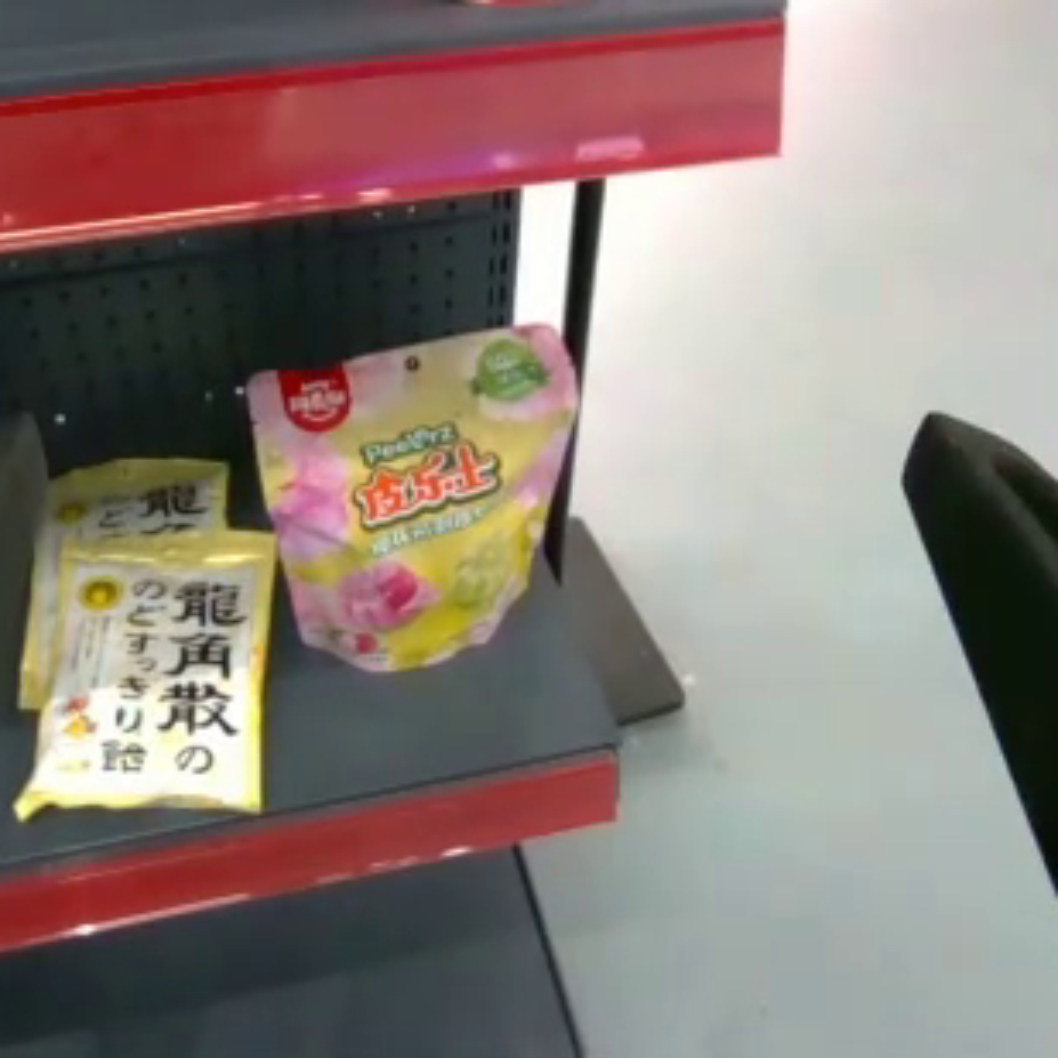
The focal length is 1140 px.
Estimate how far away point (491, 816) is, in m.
0.641
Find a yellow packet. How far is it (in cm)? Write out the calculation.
Location: (155, 713)
Edge pixels: (53, 671), (261, 682)
Apparent span = √((261 - 53)² + (682 - 671)²) = 208 px
Actual span ≈ 11.9 cm
Distance from the camera = focal length × actual span / apparent span = 1140 × 11.9 / 208 = 65.2 cm
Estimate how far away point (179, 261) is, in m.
0.702
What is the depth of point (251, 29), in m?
0.319
